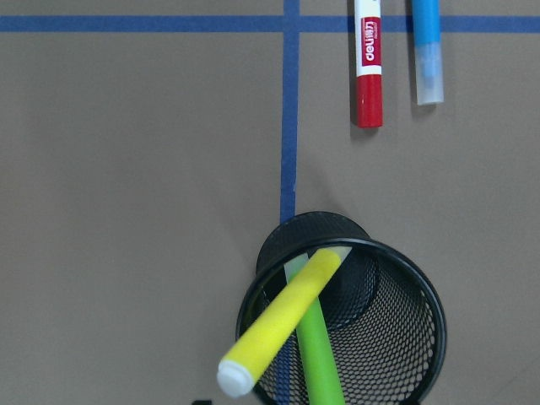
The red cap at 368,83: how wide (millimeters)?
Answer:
15
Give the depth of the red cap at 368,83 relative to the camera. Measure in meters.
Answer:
0.24
